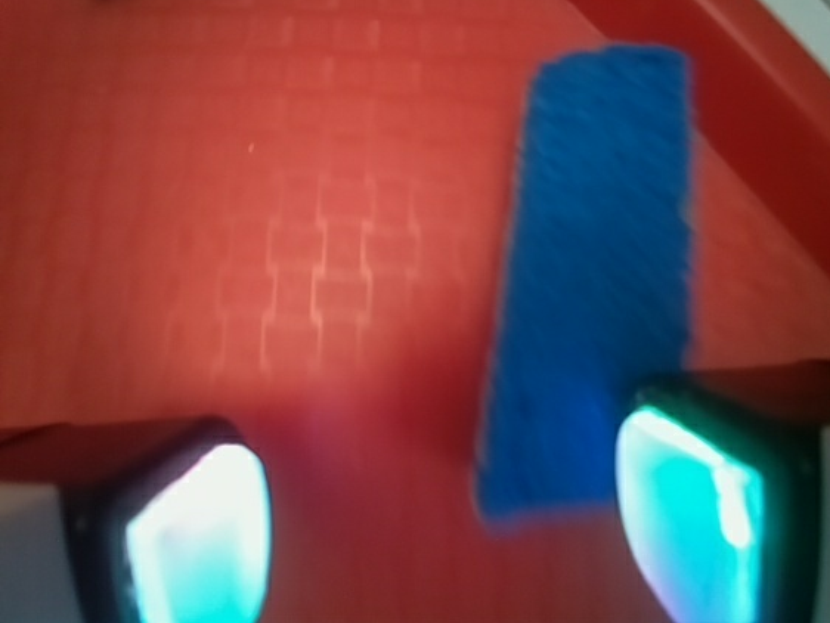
Question: How much length does the blue sponge @ (598, 270) have?
1. 18.6 centimeters
2. 33.7 centimeters
3. 61.2 centimeters
4. 10.2 centimeters
Answer: 4

Question: Give your best guess for how wide the blue sponge @ (598, 270) is.
1. 3.9 centimeters
2. 2.0 centimeters
Answer: 1

Question: Give the depth of the blue sponge @ (598, 270) relative to the camera.
1. 1.4 centimeters
2. 5.3 centimeters
3. 10.3 centimeters
4. 2.7 centimeters
Answer: 3

